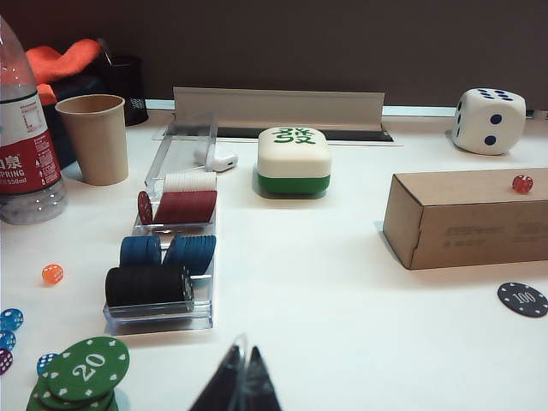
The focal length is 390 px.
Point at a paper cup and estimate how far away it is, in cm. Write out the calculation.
Position in the image: (93, 137)
Edges: (89, 94), (93, 185)
Apparent size = sqrt((93 - 89)^2 + (185 - 94)^2) = 91 px
True size ≈ 11.0 cm
Distance = focal length * true size / apparent size = 390 * 11.0 / 91 = 47.1 cm
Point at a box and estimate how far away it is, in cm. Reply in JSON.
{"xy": [467, 218], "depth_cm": 33.5}
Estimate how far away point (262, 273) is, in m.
0.345
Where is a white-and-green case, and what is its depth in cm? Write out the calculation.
Position in the image: (294, 159)
Edges: (257, 162), (330, 162)
Apparent size = 330 - 257 = 73 px
True size ≈ 8.4 cm
Distance = focal length * true size / apparent size = 390 * 8.4 / 73 = 44.9 cm
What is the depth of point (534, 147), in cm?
62.4
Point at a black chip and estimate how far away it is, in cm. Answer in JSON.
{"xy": [522, 299], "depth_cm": 32.3}
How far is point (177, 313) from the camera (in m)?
0.282
